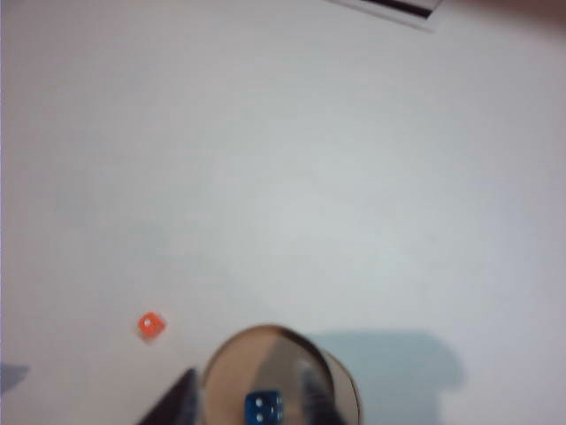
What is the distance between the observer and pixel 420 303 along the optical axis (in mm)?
251

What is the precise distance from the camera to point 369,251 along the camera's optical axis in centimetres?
27.1

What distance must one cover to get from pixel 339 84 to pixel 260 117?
0.246ft

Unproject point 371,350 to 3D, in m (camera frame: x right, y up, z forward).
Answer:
(0.050, -0.083, 0.241)

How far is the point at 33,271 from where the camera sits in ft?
0.972

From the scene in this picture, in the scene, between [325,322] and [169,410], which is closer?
[169,410]

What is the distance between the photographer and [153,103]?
36.9 cm

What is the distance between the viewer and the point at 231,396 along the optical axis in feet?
0.502

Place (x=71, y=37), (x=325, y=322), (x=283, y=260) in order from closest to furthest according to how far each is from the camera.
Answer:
(x=325, y=322), (x=283, y=260), (x=71, y=37)

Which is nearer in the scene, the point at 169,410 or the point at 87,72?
the point at 169,410

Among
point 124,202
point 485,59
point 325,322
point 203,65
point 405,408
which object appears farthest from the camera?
point 203,65

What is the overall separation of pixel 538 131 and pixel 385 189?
124 millimetres

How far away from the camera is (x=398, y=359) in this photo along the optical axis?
0.236 meters

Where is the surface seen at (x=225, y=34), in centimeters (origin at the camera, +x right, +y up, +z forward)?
(-6.2, 17.6, 40.4)

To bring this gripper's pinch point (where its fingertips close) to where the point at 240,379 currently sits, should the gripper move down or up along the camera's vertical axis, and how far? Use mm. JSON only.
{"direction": "down", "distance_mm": 28}

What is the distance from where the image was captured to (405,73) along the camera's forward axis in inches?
13.68

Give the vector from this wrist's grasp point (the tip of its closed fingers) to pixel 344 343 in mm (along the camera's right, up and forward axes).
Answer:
(43, -43, 149)

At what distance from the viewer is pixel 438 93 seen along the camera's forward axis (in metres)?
0.332

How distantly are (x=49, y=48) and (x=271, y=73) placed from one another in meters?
0.252

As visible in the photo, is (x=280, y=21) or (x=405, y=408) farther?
(x=280, y=21)

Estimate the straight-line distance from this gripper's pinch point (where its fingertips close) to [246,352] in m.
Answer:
0.068

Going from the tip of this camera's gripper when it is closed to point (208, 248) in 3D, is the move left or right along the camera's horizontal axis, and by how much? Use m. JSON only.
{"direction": "left", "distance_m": 0.048}

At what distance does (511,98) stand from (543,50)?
0.064 meters

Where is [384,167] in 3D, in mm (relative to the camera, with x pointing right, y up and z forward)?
(72, 33, 303)

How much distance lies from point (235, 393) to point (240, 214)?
6.30 inches

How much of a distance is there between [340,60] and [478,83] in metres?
0.117

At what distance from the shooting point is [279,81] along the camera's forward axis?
1.186 feet
